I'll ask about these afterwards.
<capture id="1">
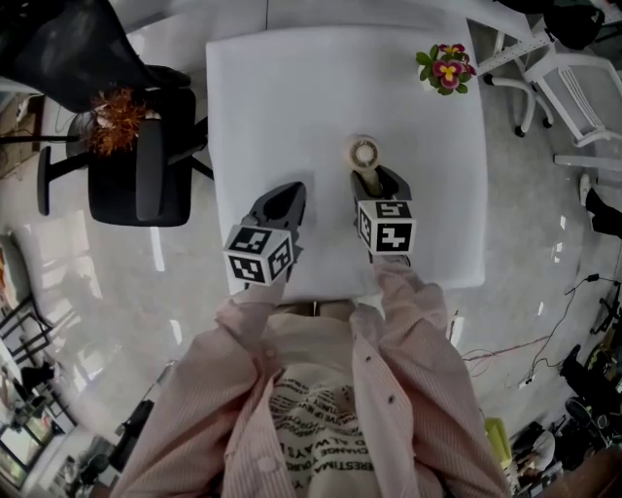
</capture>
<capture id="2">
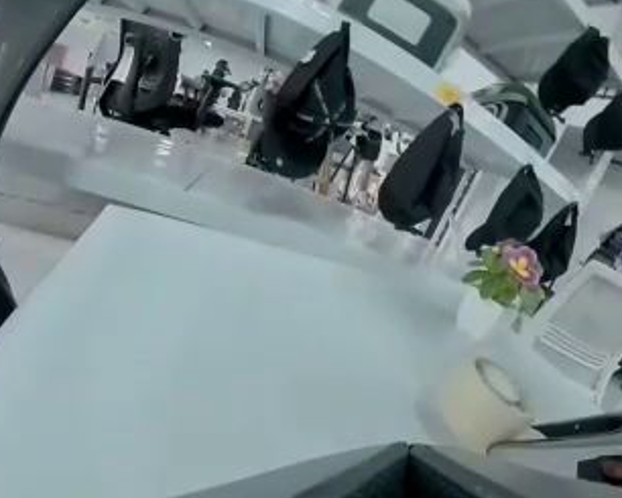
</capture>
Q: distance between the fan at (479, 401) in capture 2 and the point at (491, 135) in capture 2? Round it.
about 64 centimetres
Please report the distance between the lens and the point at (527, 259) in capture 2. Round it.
about 35 centimetres
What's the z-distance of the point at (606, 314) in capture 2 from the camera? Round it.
about 73 centimetres
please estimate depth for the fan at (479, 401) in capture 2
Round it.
about 16 centimetres
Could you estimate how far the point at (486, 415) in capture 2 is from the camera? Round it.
about 15 centimetres
